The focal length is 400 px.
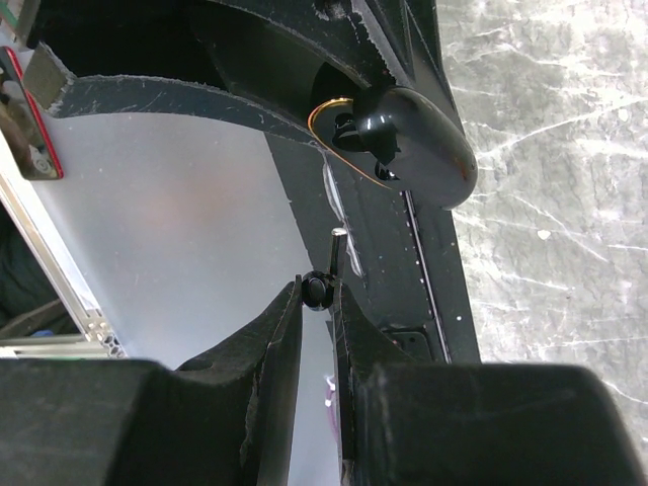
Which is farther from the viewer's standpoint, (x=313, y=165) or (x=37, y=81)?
(x=313, y=165)

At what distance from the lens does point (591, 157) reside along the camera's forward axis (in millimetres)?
307

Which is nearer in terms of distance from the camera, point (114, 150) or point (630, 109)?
point (630, 109)

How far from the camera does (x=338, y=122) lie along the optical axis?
121mm

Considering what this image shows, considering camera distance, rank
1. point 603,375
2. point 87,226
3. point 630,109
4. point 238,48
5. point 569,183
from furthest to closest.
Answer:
point 87,226 → point 603,375 → point 569,183 → point 630,109 → point 238,48

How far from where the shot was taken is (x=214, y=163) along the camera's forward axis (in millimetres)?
424

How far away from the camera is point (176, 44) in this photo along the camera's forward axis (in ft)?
0.322

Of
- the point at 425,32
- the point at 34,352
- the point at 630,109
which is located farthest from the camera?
the point at 34,352

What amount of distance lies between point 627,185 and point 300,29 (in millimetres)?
321

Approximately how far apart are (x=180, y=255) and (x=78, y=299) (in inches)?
9.92

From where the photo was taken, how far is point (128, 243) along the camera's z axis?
0.525 m

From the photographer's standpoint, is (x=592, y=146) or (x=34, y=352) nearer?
(x=592, y=146)

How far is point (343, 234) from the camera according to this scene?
0.478 feet

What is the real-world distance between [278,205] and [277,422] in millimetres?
346

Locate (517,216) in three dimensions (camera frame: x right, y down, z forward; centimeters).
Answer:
(16.2, -2.1, 34.4)

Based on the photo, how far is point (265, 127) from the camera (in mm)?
129

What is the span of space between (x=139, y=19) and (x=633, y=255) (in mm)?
382

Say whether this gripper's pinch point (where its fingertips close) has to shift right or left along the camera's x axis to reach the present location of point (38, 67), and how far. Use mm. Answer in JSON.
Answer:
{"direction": "left", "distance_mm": 58}

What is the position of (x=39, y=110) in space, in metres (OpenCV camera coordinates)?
(-0.354, -0.158, 0.478)

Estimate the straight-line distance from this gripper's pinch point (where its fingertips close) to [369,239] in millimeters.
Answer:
255

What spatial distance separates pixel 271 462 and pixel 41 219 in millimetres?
641

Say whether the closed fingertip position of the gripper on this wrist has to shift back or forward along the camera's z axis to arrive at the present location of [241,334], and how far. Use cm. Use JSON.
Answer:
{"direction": "back", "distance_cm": 5.6}

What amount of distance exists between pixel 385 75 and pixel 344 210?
28.8 cm

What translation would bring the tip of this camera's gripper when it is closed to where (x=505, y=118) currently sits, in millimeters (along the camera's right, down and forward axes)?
(145, -116, 167)

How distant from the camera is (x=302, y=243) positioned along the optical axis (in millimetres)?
429

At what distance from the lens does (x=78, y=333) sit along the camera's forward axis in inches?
26.73

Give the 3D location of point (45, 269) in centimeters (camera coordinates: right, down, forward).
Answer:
(-45.0, 4.6, 61.9)
